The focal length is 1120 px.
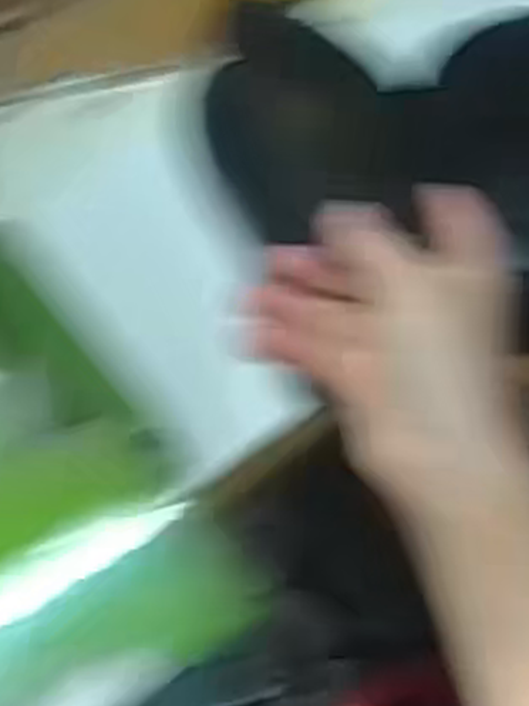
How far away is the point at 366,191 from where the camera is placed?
1.828ft

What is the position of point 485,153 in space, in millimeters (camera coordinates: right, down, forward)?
(111, -100, 552)

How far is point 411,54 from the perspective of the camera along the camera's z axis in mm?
630

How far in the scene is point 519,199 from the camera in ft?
1.767

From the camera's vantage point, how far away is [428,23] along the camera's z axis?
0.650 meters

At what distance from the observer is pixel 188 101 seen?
633 mm

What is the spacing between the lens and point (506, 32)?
0.634m

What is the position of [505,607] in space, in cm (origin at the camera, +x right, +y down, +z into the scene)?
(8.3, 8.6, 39.4)

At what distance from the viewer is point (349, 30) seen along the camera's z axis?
2.142ft

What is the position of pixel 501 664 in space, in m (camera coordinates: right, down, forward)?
(0.081, 0.105, 0.395)

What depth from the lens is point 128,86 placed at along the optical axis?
0.641 meters

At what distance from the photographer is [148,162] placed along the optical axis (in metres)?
0.621

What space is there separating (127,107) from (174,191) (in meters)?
0.062
